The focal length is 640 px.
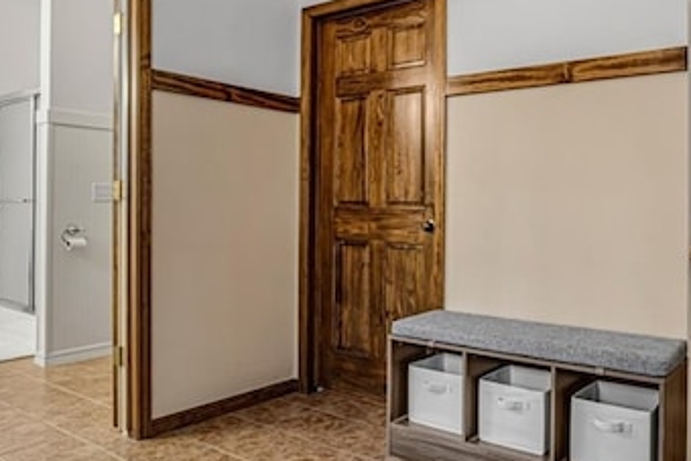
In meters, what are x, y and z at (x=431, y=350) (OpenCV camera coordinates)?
(0.39, 0.52, 2.79)

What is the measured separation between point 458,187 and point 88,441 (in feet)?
6.77

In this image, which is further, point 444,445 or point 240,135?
point 240,135

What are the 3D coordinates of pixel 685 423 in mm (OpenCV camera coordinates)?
(1268, 717, 2280)

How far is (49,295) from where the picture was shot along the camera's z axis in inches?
177

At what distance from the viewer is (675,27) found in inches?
91.6

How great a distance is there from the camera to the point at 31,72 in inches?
235

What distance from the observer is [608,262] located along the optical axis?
2.52 m

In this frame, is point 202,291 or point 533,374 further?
point 202,291

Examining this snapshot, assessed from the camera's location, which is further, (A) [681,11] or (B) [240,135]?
(B) [240,135]

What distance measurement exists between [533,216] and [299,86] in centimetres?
167

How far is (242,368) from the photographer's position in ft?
11.7

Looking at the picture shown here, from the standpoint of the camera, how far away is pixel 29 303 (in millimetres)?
5382

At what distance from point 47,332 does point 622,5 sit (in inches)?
157

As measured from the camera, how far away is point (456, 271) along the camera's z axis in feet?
10.1

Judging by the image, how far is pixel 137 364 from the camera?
312 cm

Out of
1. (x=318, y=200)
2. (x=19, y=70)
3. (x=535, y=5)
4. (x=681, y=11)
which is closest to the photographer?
(x=681, y=11)

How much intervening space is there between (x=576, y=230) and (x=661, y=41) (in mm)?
838

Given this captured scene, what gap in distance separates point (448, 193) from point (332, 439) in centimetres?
128

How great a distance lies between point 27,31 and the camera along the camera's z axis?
5942 millimetres

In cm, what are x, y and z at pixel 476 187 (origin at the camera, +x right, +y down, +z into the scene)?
(63, -21, 298)

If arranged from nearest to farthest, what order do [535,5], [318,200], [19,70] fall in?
[535,5] → [318,200] → [19,70]

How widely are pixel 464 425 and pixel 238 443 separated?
109 centimetres
